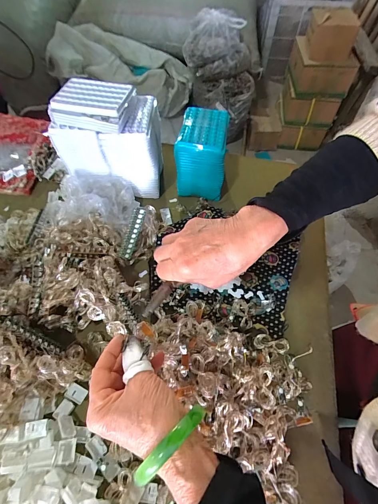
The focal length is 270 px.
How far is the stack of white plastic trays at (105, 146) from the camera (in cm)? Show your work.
Opposite edges: (135, 88), (135, 195)
Physical size ≈ 21.5 cm
Apparent size = 195 - 88 = 107 px
Distance = focal length · physical size / apparent size = 270 · 21.5 / 107 = 54.3 cm
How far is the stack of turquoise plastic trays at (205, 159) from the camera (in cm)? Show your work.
Opposite edges: (204, 108), (196, 196)
Physical size ≈ 19.1 cm
Apparent size = √((204 - 196)² + (196 - 108)²) = 88 px
Distance = focal length · physical size / apparent size = 270 · 19.1 / 88 = 58.6 cm
